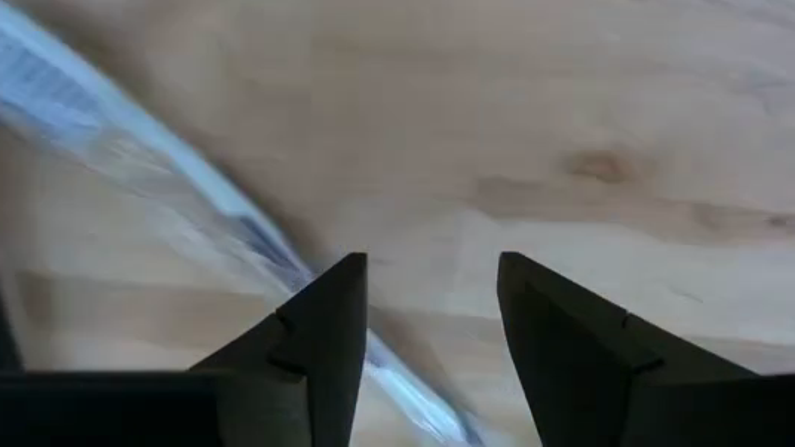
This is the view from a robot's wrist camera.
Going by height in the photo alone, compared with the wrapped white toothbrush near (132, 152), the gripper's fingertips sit lower.
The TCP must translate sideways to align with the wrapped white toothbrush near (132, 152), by 0.070 meters left.
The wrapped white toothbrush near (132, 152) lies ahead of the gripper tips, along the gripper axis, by 0.012 meters.
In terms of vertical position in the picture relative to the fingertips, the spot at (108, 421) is further down.
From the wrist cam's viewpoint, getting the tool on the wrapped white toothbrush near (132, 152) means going up.
